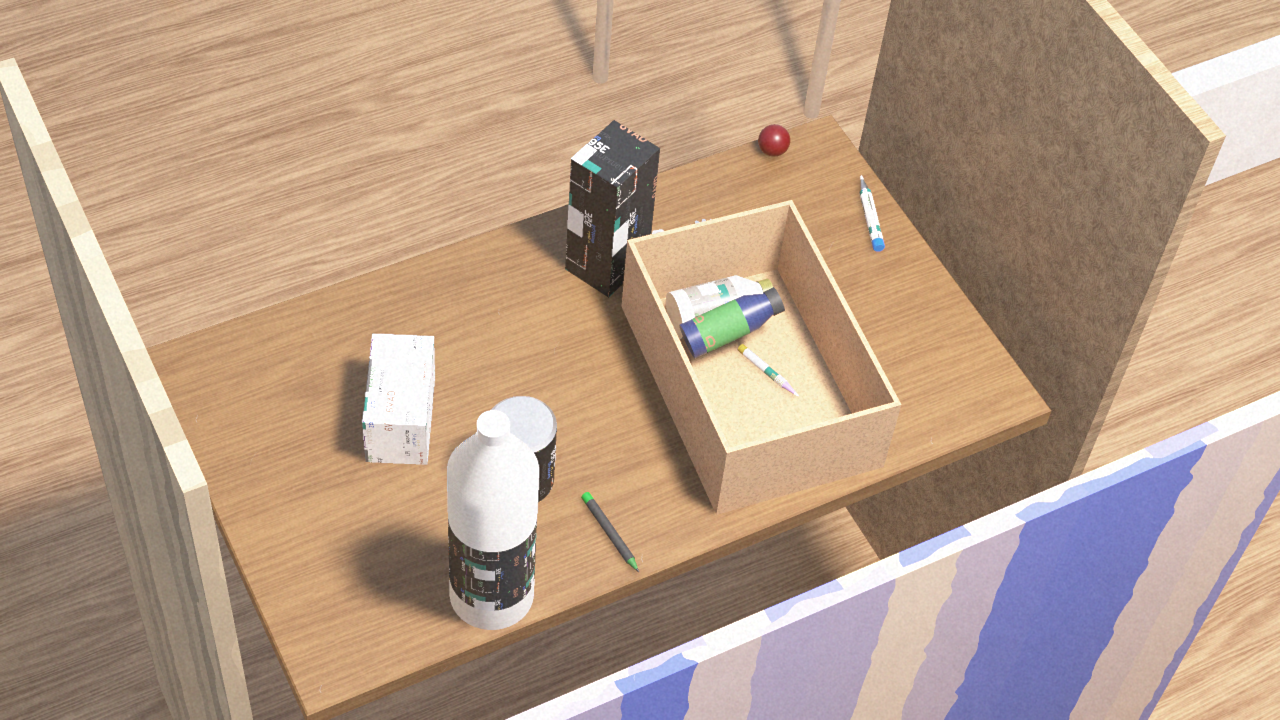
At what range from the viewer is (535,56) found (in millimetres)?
3685

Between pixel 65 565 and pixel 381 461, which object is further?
pixel 65 565

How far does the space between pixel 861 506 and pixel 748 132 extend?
2.675ft

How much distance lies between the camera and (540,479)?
2.18 meters

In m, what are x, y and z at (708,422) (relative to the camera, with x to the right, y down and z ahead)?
(0.072, 0.066, 2.168)

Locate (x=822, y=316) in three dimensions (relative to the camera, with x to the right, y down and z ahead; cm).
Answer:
(20.6, -4.9, 232.8)

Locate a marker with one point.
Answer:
[871, 216]

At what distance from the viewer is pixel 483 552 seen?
6.574ft

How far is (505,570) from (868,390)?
1.547 feet

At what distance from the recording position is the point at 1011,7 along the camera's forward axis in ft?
7.39

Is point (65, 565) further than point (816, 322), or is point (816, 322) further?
point (65, 565)

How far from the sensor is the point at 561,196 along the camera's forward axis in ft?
11.46

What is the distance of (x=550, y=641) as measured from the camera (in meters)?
2.98

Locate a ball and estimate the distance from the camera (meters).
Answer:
(774, 140), 2.513 meters

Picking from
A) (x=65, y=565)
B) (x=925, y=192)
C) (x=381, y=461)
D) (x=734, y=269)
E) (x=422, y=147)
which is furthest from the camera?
(x=422, y=147)

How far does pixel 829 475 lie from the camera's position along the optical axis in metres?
2.25

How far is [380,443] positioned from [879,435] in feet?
1.76

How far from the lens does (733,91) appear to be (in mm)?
3664

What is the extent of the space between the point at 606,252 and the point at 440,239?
3.692 feet
